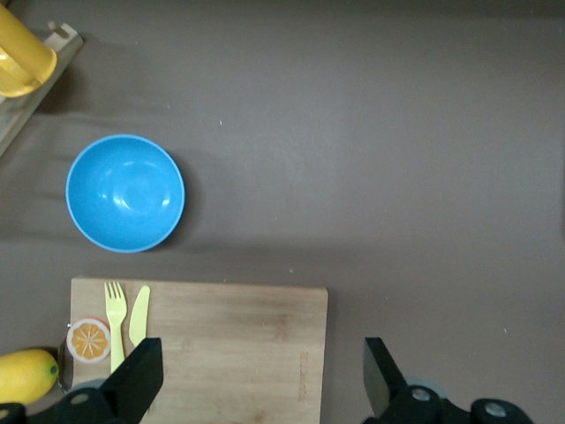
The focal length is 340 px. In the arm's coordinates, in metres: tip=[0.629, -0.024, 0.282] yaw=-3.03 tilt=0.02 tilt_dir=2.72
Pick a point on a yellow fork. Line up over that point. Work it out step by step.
Yellow fork: at (116, 306)
Spot straight below the gripper: (274, 242)
Offset right in the image ≈ -0.201 m
Offset up in the image ≈ -0.074 m
Image right, in the arm's axes = (cos(yaw), sin(yaw)) = (cos(-3.03), sin(-3.03)) = (-0.994, -0.111)
Image up, in the arm's axes = (-sin(yaw), cos(yaw)) = (0.111, -0.994)
Move = offset right × image right + offset up × image up = -0.201 × (-0.994, -0.111) + (-0.074) × (0.111, -0.994) = (0.192, 0.096) m
Target = tip + move = (0.629, -0.024) + (0.192, 0.096) = (0.821, 0.072) m
Distance to move = √(0.192² + 0.096²) = 0.215 m
Lined up before moving (within 0.02 m)? 0.215 ≥ 0.02, so no
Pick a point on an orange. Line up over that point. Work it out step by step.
Orange: at (89, 333)
Spot straight below the gripper: (274, 242)
Offset right in the image ≈ -0.236 m
Offset up in the image ≈ -0.107 m
Image right, in the arm's axes = (cos(yaw), sin(yaw)) = (cos(-3.03), sin(-3.03)) = (-0.994, -0.111)
Image up, in the arm's axes = (-sin(yaw), cos(yaw)) = (0.111, -0.994)
Move = offset right × image right + offset up × image up = -0.236 × (-0.994, -0.111) + (-0.107) × (0.111, -0.994) = (0.223, 0.133) m
Target = tip + move = (0.629, -0.024) + (0.223, 0.133) = (0.852, 0.109) m
Distance to move = √(0.223² + 0.133²) = 0.260 m
Lined up before moving (within 0.02 m)? 0.260 ≥ 0.02, so no
